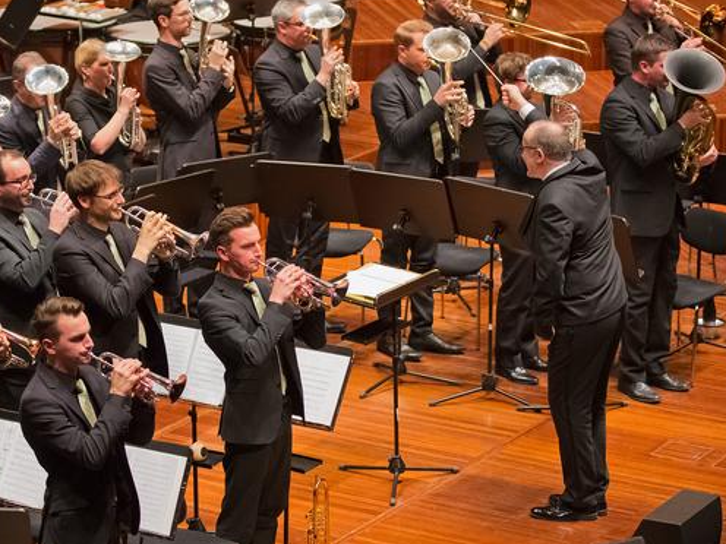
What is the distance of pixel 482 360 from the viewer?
16303 millimetres

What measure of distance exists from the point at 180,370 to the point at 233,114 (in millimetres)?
9749

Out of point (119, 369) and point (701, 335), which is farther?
point (701, 335)

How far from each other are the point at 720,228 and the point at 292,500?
12.5 feet

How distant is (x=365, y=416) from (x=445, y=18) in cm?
304

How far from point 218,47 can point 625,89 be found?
1958 millimetres

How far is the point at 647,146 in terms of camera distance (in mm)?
14866

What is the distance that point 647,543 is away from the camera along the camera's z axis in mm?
10775

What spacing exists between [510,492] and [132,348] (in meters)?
1.99

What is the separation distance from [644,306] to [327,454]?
74.6 inches

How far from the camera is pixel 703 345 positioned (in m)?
16.9

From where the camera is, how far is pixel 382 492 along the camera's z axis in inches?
532

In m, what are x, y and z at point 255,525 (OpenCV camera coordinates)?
(-0.35, 0.83, 11.35)

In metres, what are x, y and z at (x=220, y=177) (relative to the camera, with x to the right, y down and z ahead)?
(-0.60, -0.40, 14.71)

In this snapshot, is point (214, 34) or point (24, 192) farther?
point (214, 34)

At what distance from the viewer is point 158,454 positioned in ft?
34.2

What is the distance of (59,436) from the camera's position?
9832 millimetres

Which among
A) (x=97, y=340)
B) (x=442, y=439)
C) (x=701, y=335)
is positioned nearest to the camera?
(x=97, y=340)

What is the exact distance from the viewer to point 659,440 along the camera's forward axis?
14504 mm

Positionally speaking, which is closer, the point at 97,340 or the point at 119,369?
the point at 119,369

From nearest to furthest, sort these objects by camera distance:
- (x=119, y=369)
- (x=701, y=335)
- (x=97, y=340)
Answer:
(x=119, y=369) < (x=97, y=340) < (x=701, y=335)

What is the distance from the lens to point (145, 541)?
10788 mm

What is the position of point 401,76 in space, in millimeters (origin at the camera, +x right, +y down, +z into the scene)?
(177, -889, 15881)
